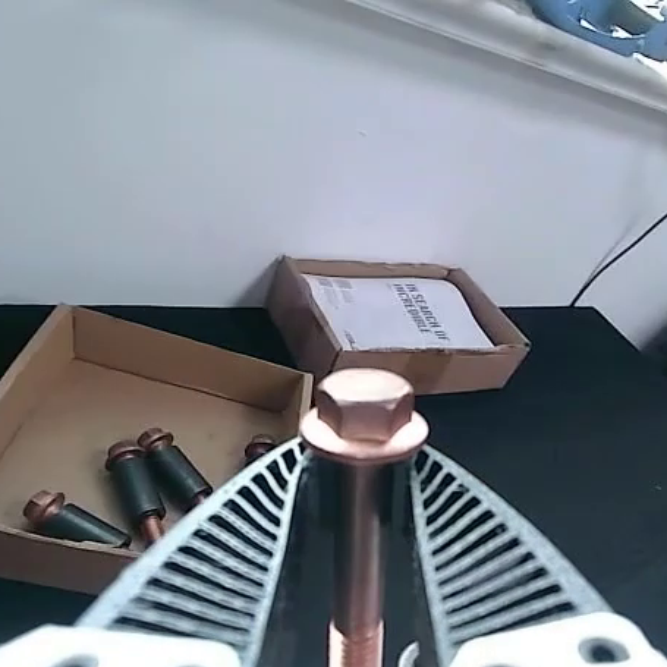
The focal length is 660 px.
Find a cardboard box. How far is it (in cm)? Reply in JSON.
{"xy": [434, 370], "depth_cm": 53.7}
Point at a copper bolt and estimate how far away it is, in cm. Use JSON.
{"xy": [362, 425], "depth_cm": 11.6}
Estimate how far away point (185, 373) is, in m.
0.440
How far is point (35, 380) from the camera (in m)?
0.379
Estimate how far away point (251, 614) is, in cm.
8.4
